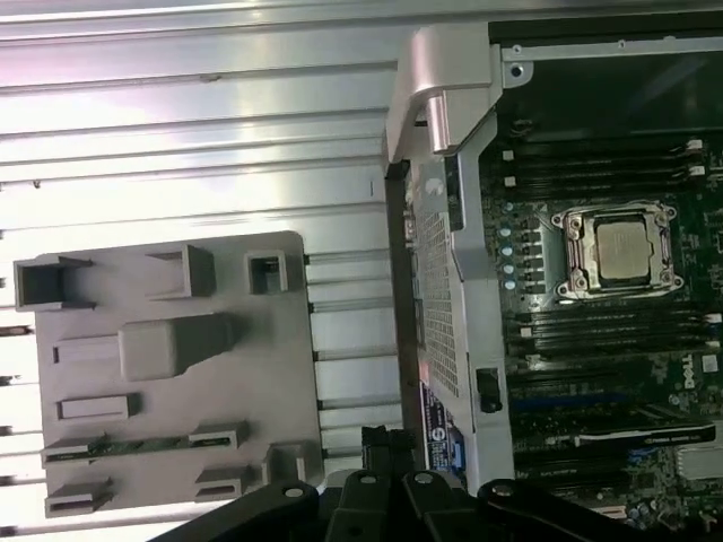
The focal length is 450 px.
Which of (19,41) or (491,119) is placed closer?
(491,119)

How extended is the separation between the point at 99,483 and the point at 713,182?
0.543 metres

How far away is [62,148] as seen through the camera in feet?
1.207

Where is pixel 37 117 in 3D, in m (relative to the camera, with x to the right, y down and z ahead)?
(-0.268, -0.133, 0.368)

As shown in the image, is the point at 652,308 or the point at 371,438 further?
the point at 652,308

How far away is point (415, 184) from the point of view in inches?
12.13

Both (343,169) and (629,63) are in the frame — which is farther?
(343,169)

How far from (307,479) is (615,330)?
26.8 centimetres

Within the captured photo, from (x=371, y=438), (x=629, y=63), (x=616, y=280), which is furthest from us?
(x=616, y=280)

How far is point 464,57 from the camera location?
20.4 cm

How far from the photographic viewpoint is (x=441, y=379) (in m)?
0.265

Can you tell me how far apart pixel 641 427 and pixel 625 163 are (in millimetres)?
204

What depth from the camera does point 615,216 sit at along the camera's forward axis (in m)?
0.350

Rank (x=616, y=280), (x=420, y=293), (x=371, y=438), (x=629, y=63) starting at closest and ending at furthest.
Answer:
1. (x=371, y=438)
2. (x=629, y=63)
3. (x=420, y=293)
4. (x=616, y=280)

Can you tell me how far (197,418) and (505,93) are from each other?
0.316 m

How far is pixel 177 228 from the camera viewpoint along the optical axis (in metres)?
0.367

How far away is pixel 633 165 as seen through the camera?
355 millimetres

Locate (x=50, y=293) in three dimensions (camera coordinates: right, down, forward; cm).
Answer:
(-23.9, 1.2, 34.3)

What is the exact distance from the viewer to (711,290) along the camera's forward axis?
0.355 m

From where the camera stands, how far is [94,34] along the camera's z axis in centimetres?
37.1

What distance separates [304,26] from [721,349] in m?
0.431

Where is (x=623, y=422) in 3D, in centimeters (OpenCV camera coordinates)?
(17.2, 9.5, 29.0)

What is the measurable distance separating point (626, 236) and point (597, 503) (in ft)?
0.677
